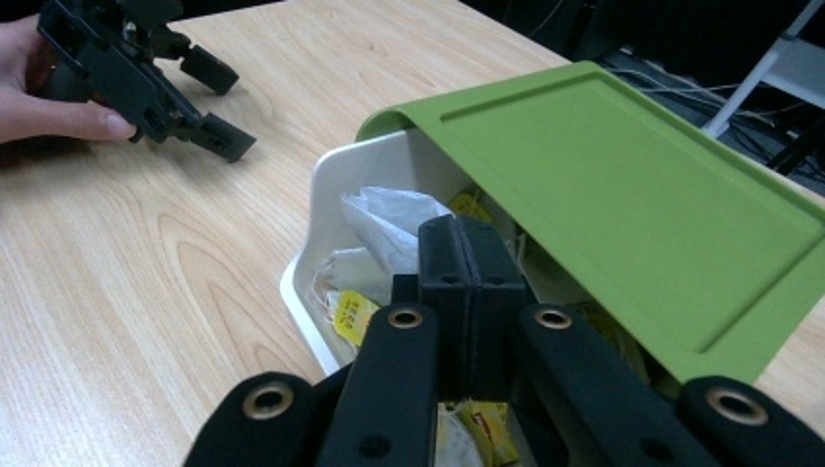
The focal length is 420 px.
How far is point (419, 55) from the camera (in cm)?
47.7
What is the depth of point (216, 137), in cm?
28.8
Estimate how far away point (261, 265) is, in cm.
26.0
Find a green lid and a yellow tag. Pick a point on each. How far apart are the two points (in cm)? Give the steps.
Green lid: at (683, 234), depth ≈ 14.5 cm
Yellow tag: at (357, 308), depth ≈ 20.2 cm
Difference in the image plane ≈ 12.5 cm
Depth difference = 20.2 − 14.5 = 5.7 cm
Straight-line distance = √(difference in the image plane² + depth difference²) = √(12.5² + 5.7²) = 13.7 cm
